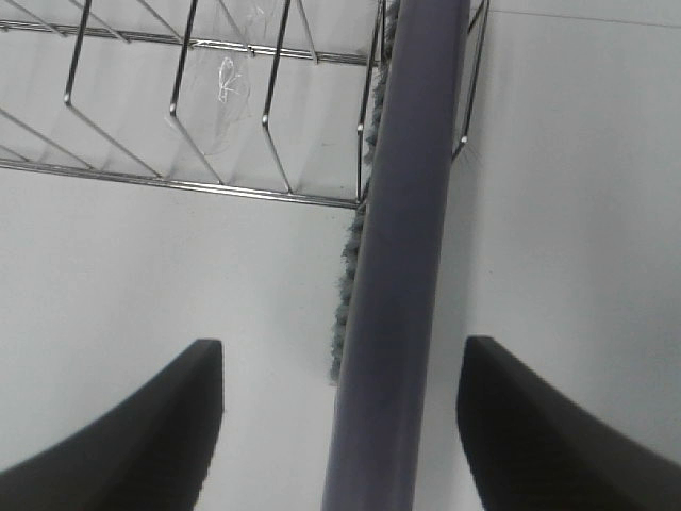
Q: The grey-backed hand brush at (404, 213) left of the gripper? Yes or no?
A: no
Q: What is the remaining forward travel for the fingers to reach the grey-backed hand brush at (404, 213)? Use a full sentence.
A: In the gripper's forward direction, the gap from the tips to the grey-backed hand brush at (404, 213) measures 9 cm.
